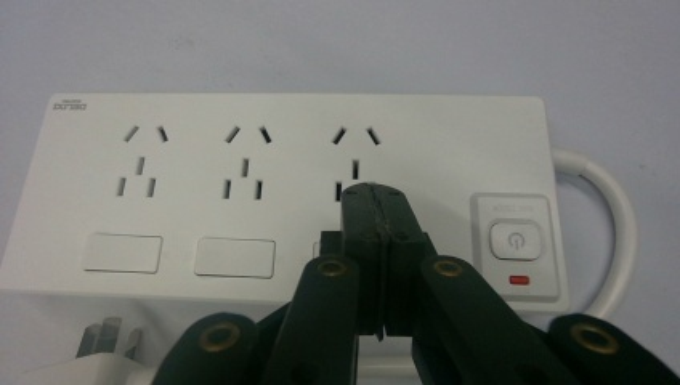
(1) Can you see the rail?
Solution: no
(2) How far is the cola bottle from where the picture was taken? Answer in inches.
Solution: This image doesn't seem to have a cola bottle in it.
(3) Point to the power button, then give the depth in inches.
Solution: x=512, y=238, 4.9 inches
